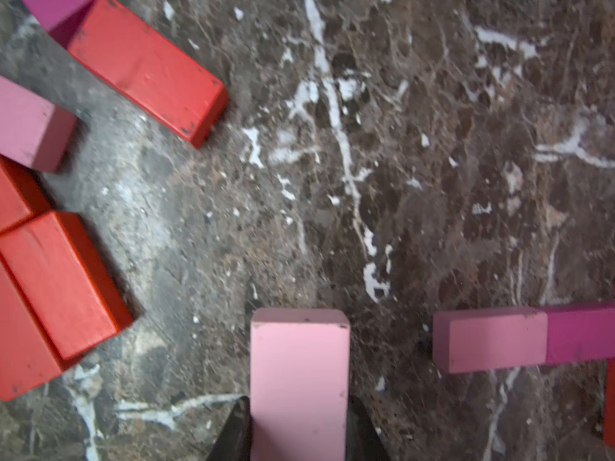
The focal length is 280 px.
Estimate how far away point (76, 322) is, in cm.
12.8
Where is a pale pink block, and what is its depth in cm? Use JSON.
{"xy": [299, 339], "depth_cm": 7.9}
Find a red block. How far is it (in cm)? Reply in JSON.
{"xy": [116, 45], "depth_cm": 12.1}
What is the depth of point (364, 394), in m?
0.162
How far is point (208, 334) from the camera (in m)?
0.149
